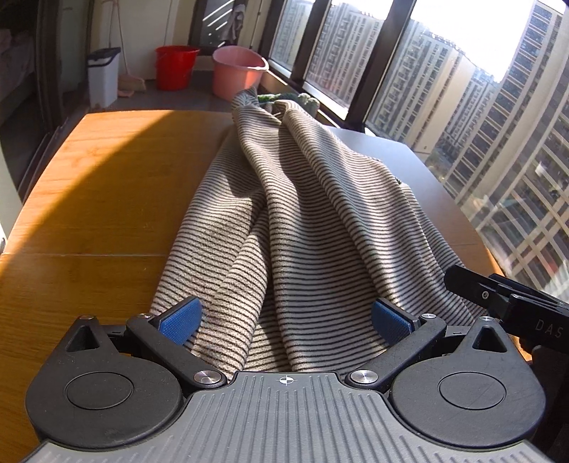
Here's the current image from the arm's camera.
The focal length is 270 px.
Which of the surface at (180, 338) and the surface at (340, 311) is at the greater distance from the camera?
The surface at (340, 311).
Looking at this photo, what's the depth of the surface at (307, 42), in centimeters?
Roughly 143.5 cm.
is the surface at (187, 197) further away than 12 cm from cam
Yes.
What's the camera depth reading for the surface at (197, 250), in centimeters?
Roughly 16.8 cm.
The surface at (315, 79): more than 80 cm from the lens or not?
Yes.
Could you work out the distance between the surface at (216, 353) and the surface at (340, 311), in centimeters?
Roughly 8.2 cm.
The surface at (216, 353) closer than 6 cm to the lens?
No.
